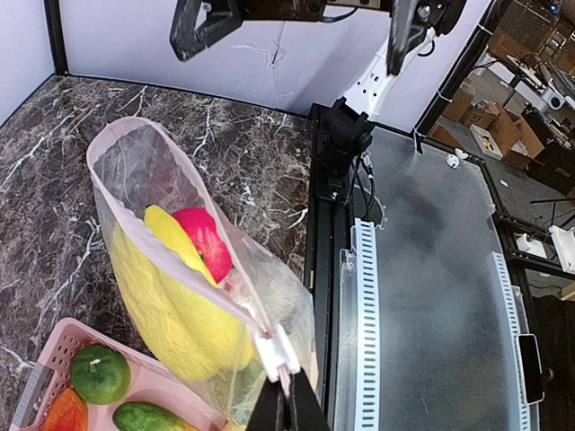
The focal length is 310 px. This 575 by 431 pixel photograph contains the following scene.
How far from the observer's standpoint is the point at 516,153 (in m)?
2.446

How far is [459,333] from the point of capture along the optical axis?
46.0 cm

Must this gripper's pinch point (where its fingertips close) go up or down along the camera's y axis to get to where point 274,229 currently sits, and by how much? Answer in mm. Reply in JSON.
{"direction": "up", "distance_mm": 34}

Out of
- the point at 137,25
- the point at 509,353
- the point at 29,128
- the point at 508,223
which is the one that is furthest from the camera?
the point at 508,223

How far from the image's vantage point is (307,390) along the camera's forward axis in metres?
0.075

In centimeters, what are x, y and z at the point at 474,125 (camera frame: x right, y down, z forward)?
(205.0, -96.4, 270.1)

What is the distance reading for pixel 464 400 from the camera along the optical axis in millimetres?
388

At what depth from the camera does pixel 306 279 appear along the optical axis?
459mm

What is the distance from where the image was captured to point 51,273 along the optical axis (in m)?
0.361

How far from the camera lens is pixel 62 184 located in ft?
1.461

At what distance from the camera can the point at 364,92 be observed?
0.465 meters

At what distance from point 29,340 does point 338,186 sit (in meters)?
0.576

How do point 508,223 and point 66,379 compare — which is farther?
point 508,223

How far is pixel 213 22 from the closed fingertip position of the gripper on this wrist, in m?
0.181

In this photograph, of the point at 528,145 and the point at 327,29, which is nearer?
the point at 327,29

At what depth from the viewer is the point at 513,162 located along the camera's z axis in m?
2.539

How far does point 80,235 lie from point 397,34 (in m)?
0.478

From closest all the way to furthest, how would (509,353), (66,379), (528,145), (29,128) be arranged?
(66,379)
(509,353)
(29,128)
(528,145)

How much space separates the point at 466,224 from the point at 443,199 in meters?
0.082

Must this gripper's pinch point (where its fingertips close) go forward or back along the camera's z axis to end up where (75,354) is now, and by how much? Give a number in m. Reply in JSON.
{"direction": "forward", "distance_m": 0.195}

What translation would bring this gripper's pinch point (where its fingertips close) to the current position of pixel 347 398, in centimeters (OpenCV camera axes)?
(9.0, 19.4, 27.3)

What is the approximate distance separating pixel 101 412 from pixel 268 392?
34.8 centimetres

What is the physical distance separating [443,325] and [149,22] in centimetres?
88.4

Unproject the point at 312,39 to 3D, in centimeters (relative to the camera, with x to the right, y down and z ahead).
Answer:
(7.2, -39.7, 60.9)

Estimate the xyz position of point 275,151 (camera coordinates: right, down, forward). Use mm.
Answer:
(-9, -131, 605)

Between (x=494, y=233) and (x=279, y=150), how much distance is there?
56.2 cm

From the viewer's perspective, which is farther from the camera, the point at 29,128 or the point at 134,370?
the point at 29,128
